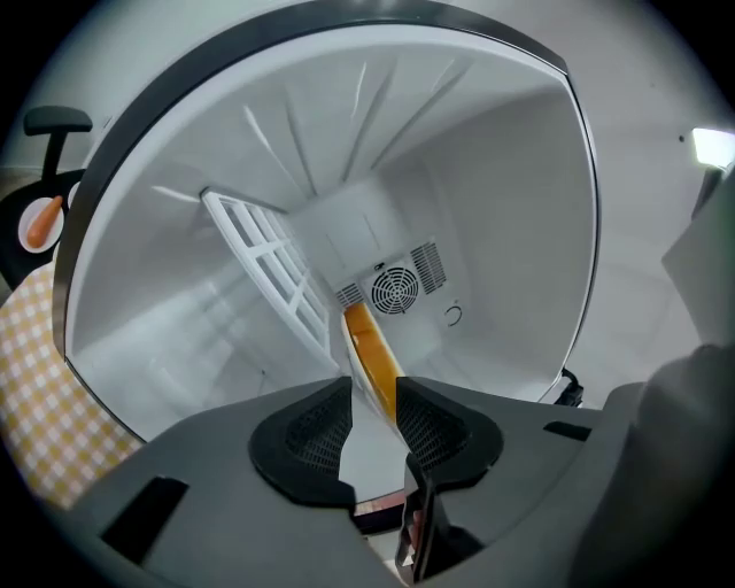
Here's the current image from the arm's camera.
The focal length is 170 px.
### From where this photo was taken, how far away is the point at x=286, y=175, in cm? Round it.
Estimated at 9cm.

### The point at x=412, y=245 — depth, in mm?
Close to 264mm.

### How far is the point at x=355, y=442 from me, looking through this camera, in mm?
The camera is 250mm from the point at x=355, y=442.

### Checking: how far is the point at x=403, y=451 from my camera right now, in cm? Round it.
It's roughly 21cm from the lens.

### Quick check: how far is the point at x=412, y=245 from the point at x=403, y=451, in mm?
It comes to 326mm.

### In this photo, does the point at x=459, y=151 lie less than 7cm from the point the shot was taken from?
no

